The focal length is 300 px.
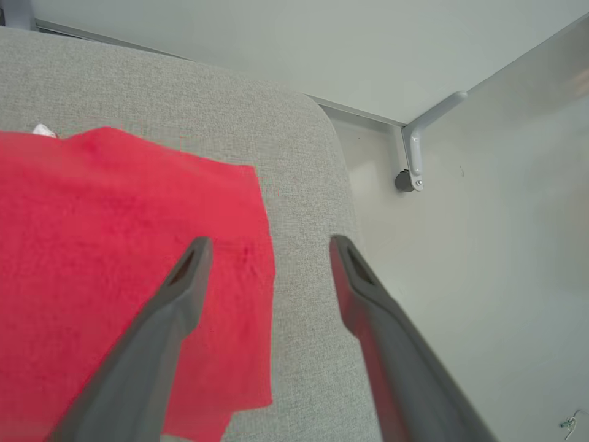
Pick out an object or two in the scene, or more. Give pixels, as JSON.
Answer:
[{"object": "pale floor", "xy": [479, 245]}, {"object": "red garment", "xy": [50, 258]}, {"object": "caster leg", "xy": [414, 166]}]

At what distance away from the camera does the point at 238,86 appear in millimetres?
310

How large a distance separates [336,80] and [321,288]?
0.663 meters

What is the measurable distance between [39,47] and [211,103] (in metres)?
0.148

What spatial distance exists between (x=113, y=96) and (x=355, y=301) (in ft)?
0.848

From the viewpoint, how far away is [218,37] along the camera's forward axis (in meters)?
0.611

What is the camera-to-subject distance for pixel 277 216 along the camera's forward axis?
290 mm

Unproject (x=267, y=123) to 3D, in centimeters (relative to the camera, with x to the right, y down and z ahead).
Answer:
(-2.9, -10.3, 31.9)

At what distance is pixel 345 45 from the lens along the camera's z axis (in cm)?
69.8

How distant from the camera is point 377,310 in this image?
0.264ft

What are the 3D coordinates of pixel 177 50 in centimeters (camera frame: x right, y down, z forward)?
(-24.8, -36.5, 61.3)

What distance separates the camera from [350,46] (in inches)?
27.60

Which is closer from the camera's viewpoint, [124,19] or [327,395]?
[327,395]

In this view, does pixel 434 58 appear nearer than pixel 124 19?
No

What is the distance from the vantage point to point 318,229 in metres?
0.320

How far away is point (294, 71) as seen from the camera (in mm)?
742

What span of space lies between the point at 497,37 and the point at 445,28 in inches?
4.19
